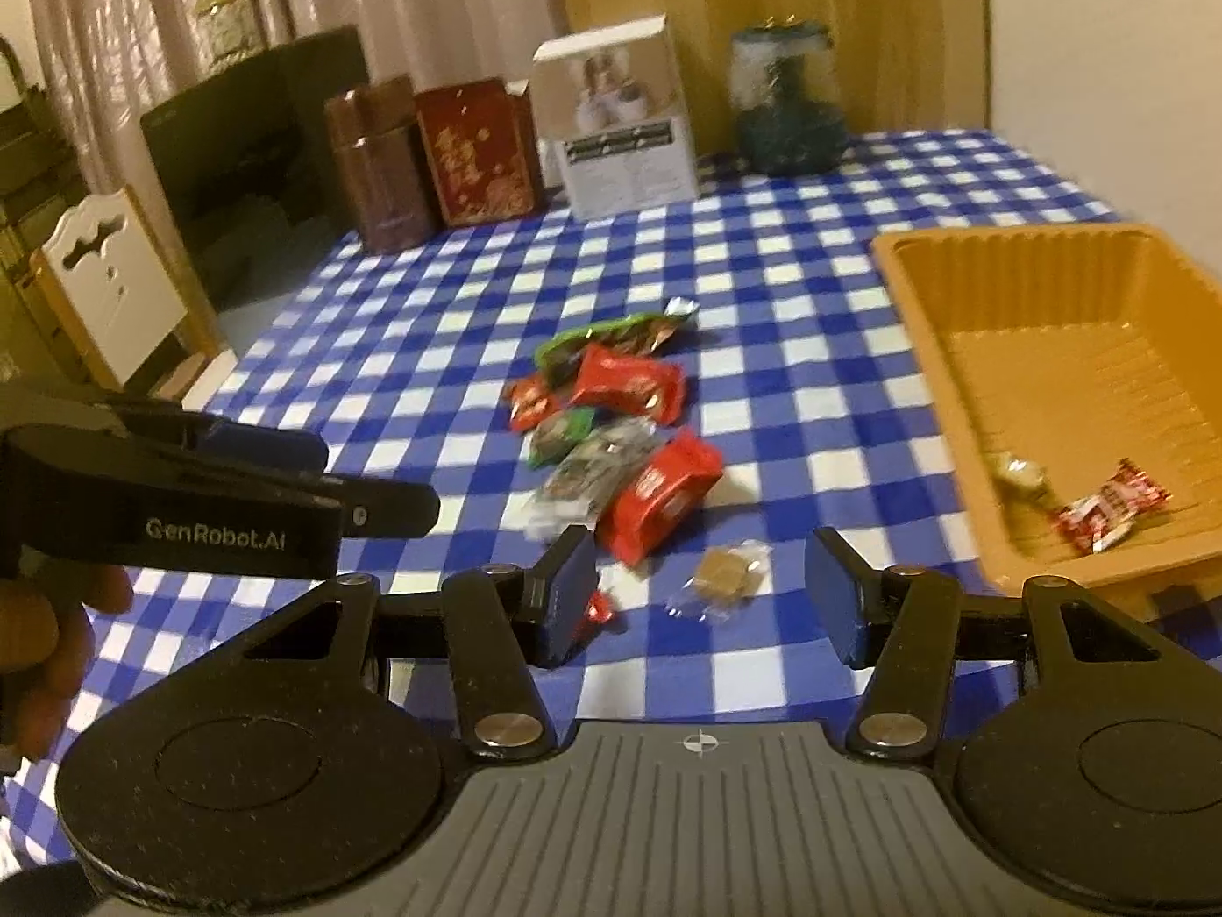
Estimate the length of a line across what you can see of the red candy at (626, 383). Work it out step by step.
Physical span ≈ 6.4 cm
Opposite edges: (578, 372), (684, 396)
Span in pixels = √((684 - 578)² + (396 - 372)²) = 109 px
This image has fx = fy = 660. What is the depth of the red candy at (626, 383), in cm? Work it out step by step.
Distance = focal length · physical span / span in pixels = 660 · 6.4 / 109 = 38.8 cm
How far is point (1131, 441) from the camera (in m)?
0.300
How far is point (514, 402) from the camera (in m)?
0.398
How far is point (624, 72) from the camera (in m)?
0.571
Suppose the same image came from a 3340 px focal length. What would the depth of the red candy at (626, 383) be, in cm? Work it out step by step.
Distance = focal length · physical span / span in pixels = 3340 · 6.4 / 109 = 196.1 cm
